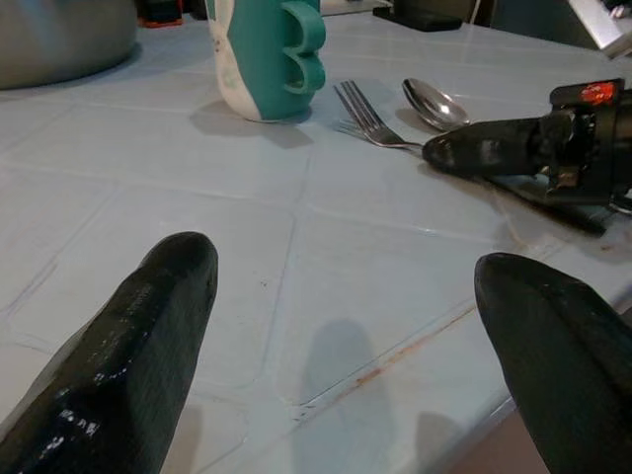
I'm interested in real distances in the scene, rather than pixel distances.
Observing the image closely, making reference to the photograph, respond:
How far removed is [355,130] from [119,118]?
0.610 ft

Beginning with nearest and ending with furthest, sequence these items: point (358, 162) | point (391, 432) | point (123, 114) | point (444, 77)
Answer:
point (391, 432) < point (358, 162) < point (123, 114) < point (444, 77)

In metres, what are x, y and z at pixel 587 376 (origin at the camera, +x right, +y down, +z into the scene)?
(0.041, 0.022, 0.062)

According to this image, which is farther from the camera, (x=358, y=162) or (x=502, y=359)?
(x=358, y=162)

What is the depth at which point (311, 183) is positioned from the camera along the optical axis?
0.783 feet

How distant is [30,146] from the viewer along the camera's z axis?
281 mm

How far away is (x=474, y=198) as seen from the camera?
22.6 centimetres

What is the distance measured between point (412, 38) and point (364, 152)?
1.189ft

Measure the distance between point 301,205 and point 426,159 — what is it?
0.294 feet

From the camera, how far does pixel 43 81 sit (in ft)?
1.235

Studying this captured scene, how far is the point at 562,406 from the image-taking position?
68 mm

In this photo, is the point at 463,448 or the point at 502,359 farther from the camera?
the point at 463,448

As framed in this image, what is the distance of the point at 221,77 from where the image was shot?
0.936 feet

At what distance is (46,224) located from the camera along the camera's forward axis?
0.208 meters

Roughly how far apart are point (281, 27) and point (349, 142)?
85mm

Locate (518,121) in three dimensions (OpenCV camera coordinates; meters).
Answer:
(0.106, -0.060, 0.213)

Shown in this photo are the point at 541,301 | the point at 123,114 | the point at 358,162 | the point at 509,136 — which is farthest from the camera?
the point at 123,114

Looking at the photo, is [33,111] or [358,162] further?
[33,111]

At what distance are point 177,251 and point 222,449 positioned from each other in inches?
2.80

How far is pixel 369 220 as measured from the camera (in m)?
0.211

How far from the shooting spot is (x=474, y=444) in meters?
0.130

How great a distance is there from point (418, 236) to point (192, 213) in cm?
11.9

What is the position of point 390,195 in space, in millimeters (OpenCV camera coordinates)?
(41, -23, 230)
